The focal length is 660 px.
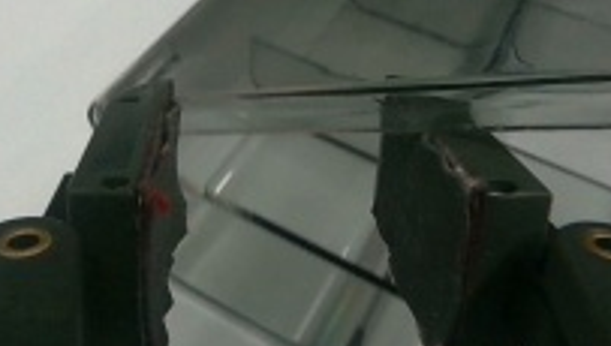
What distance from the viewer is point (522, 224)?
0.259 feet

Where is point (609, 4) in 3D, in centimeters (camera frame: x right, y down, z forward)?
(10.6, -6.0, 24.1)

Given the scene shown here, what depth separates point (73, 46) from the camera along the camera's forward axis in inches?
8.28

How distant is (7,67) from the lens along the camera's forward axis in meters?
0.202

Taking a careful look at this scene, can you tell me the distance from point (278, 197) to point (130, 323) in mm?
103

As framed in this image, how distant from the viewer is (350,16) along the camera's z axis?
227mm

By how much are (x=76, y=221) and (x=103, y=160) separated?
0.010m

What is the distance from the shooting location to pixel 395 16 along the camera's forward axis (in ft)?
0.752

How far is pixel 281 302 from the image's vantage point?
6.40 inches

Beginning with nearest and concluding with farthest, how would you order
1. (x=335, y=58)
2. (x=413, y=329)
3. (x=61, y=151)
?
(x=413, y=329) → (x=61, y=151) → (x=335, y=58)

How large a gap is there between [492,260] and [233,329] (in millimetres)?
91

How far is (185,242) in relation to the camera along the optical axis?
16.9 centimetres

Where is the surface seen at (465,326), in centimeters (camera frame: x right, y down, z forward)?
(1.9, 1.8, 8.4)

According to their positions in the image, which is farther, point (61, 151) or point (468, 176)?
point (61, 151)

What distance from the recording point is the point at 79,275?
0.224 ft

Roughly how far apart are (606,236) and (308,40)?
0.496 ft

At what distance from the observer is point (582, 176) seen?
196mm

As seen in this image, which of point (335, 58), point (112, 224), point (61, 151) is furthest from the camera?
point (335, 58)

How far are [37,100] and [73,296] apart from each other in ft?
0.484

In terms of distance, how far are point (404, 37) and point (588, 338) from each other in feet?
0.547

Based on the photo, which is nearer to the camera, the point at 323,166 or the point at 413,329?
the point at 413,329

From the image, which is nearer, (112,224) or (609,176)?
(112,224)

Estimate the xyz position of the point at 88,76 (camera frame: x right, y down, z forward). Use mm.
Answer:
(-70, -31, 203)
